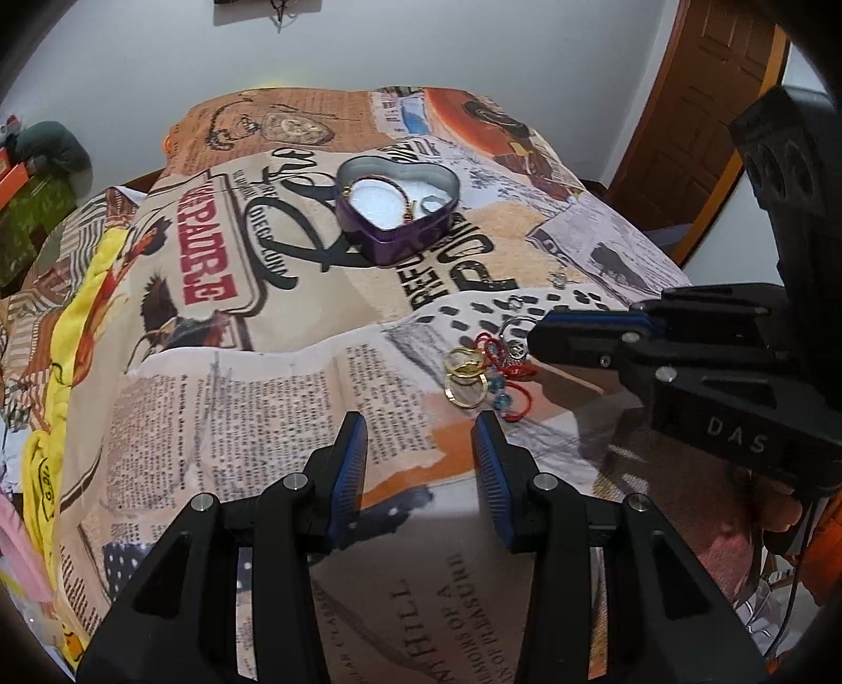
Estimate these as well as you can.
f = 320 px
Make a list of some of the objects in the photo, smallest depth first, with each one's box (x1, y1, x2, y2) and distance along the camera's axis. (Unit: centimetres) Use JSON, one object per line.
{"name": "gold hoop earring", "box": [444, 346, 485, 379], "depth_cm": 14.6}
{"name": "silver ring", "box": [547, 271, 569, 290], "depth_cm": 20.2}
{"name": "purple heart-shaped tin", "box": [336, 156, 460, 266], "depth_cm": 21.5}

